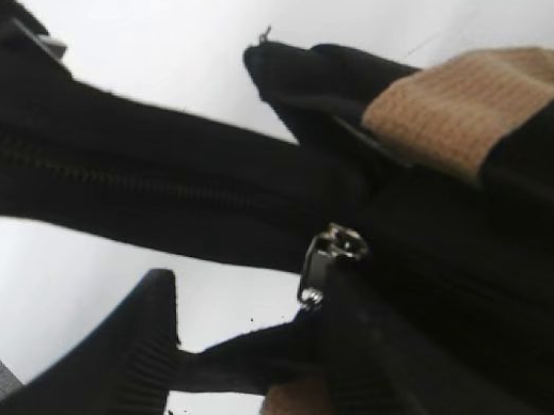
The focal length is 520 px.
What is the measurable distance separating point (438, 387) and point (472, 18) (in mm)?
238

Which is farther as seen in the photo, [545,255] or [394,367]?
[545,255]

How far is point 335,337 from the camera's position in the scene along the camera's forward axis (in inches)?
4.26

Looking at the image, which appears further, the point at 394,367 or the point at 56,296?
the point at 56,296

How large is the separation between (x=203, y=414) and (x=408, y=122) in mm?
294

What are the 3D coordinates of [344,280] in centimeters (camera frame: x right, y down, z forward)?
(1.4, 1.5, 10.8)

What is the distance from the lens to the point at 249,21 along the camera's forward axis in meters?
0.326

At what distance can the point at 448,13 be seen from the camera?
271mm

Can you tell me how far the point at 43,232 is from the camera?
42.4 cm

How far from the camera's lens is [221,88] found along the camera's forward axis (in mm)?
337

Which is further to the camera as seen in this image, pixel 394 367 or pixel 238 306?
pixel 238 306

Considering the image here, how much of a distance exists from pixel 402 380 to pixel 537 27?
0.761ft

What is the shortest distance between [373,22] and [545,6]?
0.272ft

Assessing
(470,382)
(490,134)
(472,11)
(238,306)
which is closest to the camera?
(470,382)

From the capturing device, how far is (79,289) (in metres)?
0.404

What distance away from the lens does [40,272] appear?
1.398ft

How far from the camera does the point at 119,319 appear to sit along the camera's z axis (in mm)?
92

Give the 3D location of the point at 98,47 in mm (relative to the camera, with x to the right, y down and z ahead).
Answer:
(-134, -120, 389)

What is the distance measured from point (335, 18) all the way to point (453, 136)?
218 millimetres

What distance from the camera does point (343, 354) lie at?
4.06 inches

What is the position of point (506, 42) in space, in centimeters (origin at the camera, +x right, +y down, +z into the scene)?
(11.1, -8.0, 25.8)

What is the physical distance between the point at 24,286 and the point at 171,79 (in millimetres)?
223

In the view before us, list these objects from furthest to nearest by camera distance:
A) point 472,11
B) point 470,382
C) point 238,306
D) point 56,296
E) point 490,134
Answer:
point 56,296
point 238,306
point 472,11
point 490,134
point 470,382
